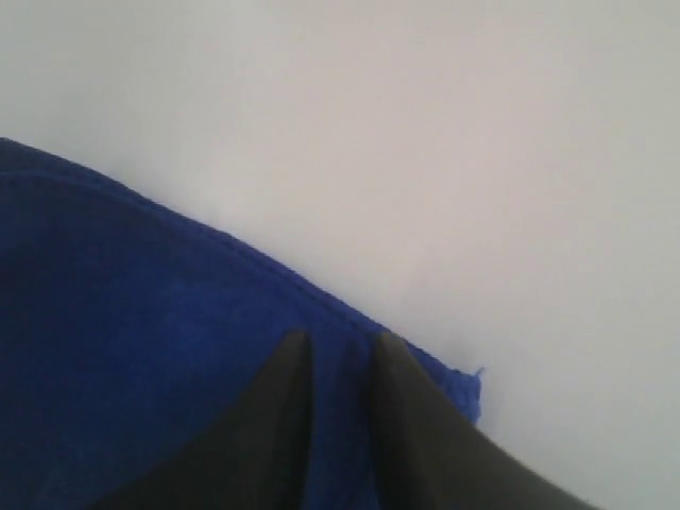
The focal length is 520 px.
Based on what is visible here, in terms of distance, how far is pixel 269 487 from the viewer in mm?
62

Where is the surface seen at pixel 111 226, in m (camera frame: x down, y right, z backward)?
(-0.002, -0.063, -0.147)

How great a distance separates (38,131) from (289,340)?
0.416ft

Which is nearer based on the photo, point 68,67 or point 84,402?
point 84,402

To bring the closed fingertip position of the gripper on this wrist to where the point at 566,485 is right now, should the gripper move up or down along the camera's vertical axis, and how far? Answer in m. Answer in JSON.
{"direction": "down", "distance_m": 0.027}

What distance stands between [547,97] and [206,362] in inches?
4.52

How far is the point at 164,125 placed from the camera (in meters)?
0.168

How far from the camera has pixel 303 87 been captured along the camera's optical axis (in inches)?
6.32

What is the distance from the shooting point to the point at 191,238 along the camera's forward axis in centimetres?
14.3

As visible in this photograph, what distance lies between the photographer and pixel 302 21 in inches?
6.53

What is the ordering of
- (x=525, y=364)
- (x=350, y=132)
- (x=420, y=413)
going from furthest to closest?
(x=350, y=132) → (x=525, y=364) → (x=420, y=413)

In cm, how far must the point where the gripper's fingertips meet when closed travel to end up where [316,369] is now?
0.8

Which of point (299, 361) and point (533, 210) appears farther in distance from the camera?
point (533, 210)

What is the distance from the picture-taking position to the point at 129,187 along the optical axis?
0.165 metres

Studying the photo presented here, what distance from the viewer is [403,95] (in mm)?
154

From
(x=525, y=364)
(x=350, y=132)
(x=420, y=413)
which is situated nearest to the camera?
(x=420, y=413)

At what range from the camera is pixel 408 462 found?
0.069 metres

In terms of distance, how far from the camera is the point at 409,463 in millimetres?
69

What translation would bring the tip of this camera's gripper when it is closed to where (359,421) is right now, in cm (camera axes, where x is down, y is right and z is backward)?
(1.2, 0.5, -0.2)

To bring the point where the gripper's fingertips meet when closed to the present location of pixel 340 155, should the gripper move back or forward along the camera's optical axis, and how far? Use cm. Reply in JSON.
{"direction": "forward", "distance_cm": 3.3}

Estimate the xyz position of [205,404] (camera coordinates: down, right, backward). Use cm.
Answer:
(4.3, -3.3, -13.0)

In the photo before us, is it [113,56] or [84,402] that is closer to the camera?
[84,402]

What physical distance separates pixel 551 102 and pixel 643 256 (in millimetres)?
47

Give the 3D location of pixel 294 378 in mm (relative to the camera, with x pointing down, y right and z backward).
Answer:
(26, -8, -92)

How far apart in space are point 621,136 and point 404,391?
0.095m

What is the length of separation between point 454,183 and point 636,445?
0.076 metres
